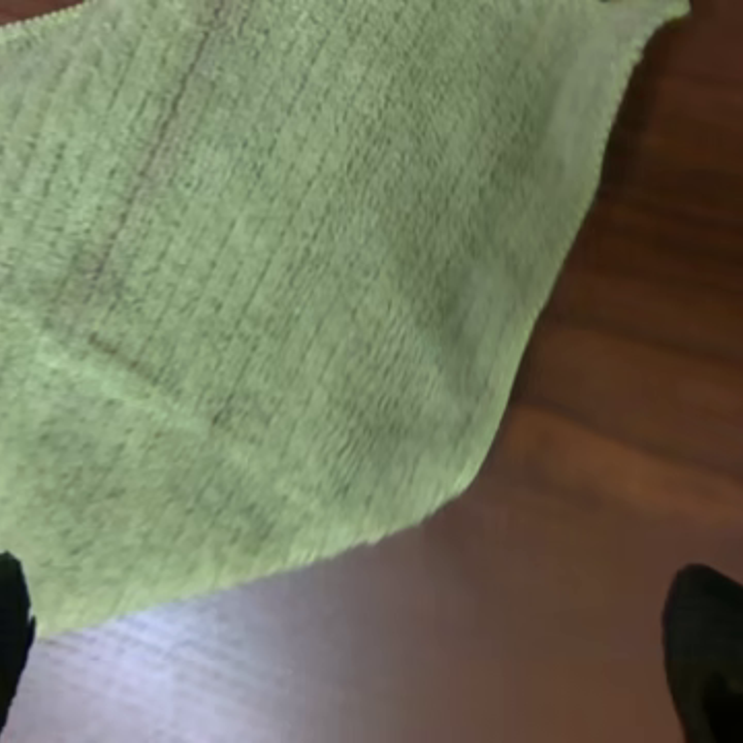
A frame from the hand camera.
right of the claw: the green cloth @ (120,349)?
no

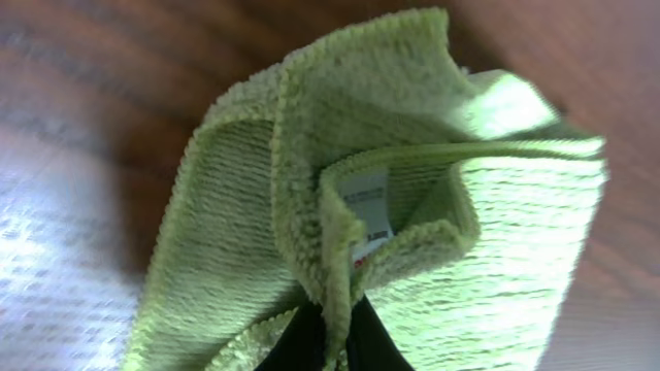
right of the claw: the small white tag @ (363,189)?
yes

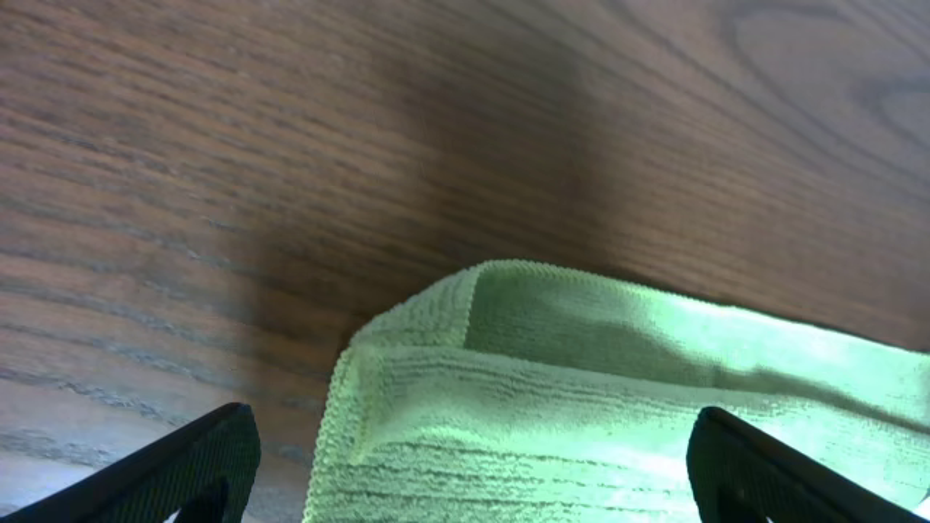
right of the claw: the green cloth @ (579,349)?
yes

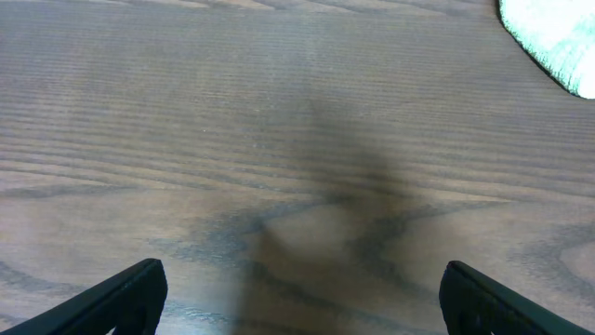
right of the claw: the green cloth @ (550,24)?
yes

